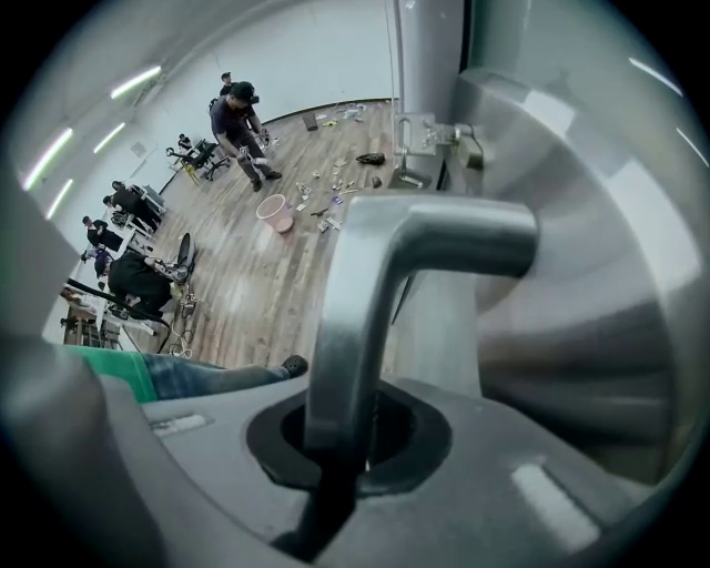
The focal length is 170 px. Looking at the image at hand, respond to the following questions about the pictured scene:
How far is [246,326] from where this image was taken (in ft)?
3.697

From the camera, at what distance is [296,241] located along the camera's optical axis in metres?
1.357

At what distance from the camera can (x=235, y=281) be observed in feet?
4.274

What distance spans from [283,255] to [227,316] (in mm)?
699

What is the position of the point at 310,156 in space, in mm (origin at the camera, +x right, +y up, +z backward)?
(-629, 1691, -1875)

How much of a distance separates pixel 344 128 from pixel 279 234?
224.6 centimetres

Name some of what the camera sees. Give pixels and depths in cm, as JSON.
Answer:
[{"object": "lever handle", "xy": [372, 277], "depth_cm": 5.8}]

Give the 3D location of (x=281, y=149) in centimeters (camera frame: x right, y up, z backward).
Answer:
(-123.5, 218.9, -215.0)

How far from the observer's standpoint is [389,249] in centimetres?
5.8

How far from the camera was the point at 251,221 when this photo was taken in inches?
61.68

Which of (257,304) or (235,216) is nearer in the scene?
(257,304)

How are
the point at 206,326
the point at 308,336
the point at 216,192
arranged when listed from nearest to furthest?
the point at 308,336 < the point at 206,326 < the point at 216,192

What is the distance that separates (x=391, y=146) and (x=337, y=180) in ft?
2.917

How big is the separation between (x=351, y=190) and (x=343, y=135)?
55.11 inches

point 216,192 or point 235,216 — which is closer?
point 235,216

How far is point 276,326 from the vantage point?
43.12 inches

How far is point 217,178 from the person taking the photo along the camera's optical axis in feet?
7.354

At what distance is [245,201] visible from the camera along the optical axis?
5.698ft
